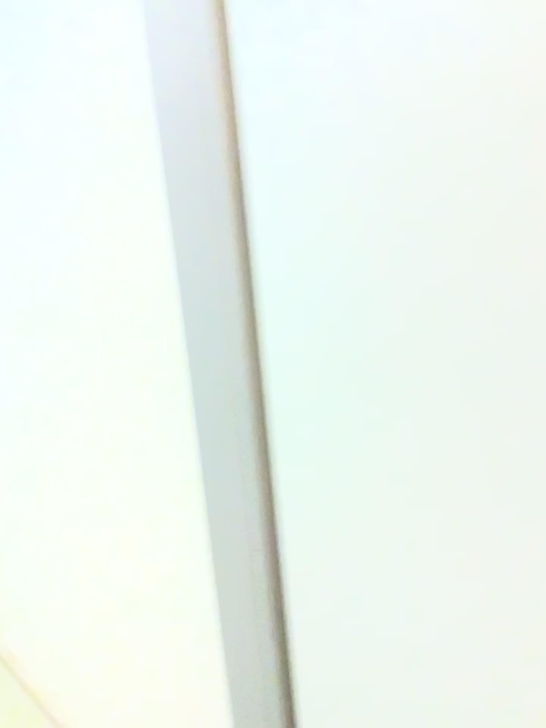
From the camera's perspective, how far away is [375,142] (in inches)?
15.2

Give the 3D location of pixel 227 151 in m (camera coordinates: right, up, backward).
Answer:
(-0.05, 0.21, -0.62)

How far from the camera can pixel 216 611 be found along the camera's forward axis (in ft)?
2.76

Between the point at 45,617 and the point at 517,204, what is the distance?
171cm

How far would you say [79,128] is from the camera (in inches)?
38.0

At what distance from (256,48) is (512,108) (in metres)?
0.32

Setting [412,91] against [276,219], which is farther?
[276,219]

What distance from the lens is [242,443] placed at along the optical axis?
0.71m

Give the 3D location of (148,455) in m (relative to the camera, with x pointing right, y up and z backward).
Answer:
(-0.21, -0.17, -1.04)

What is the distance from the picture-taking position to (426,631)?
410 millimetres

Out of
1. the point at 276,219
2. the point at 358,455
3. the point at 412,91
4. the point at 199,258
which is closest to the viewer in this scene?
the point at 412,91

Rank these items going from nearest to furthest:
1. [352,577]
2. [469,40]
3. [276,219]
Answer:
[469,40] < [352,577] < [276,219]

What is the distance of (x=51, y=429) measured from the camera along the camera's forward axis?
4.26 feet

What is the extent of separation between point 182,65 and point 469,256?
49cm

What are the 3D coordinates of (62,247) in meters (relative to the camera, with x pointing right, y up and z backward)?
(-0.38, 0.20, -1.09)

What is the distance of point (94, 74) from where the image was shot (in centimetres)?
90

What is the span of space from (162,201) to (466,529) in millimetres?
528

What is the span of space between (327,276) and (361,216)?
6 cm

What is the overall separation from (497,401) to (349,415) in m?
0.18

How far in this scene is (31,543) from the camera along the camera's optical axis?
157 cm

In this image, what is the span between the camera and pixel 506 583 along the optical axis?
1.06ft

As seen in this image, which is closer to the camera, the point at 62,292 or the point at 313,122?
the point at 313,122
